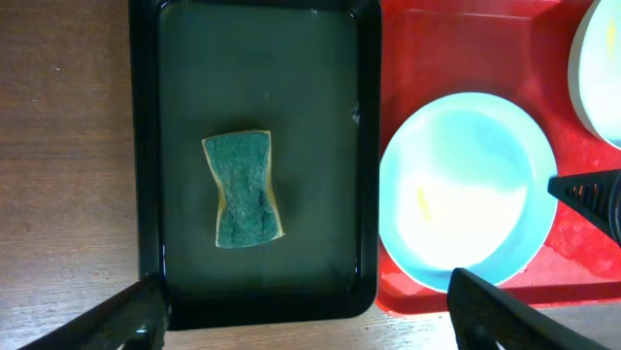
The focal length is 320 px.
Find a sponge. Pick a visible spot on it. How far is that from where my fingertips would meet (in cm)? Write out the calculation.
Where the fingertips would meet: at (308, 287), depth ~ 9.5 cm
Sponge: at (243, 190), depth ~ 25.2 cm
Forward = object depth - fingertip depth = 25.2 - 9.5 = 15.7 cm
Right of the fingertips ~ -5.4 cm
Down from the fingertips ~ -2.2 cm
Distance = sqrt(forward**2 + right**2 + down**2) = sqrt(15.7**2 + (-5.4)**2 + (-2.2)**2) = 16.7 cm
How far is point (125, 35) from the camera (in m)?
0.261
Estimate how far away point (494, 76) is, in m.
0.307
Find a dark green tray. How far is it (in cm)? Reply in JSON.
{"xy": [369, 146], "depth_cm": 27.3}
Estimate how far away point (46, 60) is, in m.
0.253
